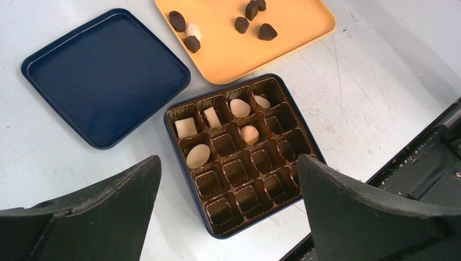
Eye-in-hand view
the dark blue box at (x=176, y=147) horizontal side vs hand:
Left
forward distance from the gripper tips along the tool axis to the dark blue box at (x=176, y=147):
9 cm
